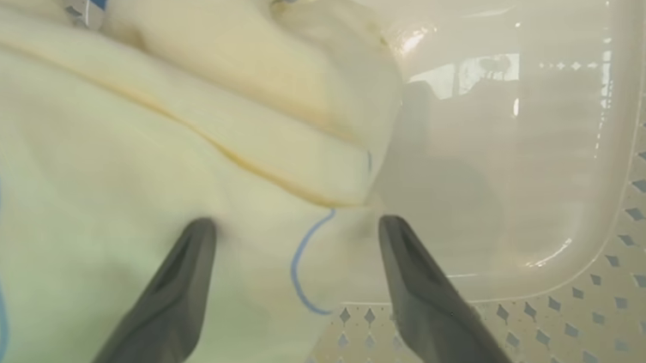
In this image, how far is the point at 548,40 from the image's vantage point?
198 mm

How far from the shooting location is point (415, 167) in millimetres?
214

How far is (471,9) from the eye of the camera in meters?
0.193

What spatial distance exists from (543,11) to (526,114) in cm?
4.7

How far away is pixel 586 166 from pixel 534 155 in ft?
0.092

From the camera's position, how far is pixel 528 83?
0.204 metres

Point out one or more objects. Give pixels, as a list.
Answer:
- pale yellow clothes (87, 196)

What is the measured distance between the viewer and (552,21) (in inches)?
7.68

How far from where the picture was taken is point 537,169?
0.219 metres

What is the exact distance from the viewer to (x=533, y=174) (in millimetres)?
219

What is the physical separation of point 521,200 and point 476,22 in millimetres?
93

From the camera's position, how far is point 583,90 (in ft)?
0.677

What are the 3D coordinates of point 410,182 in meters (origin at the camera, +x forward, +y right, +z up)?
(0.216, 0.044, -0.001)

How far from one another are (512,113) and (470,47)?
39 millimetres

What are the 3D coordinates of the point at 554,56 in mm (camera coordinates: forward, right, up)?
(200, 107, 58)
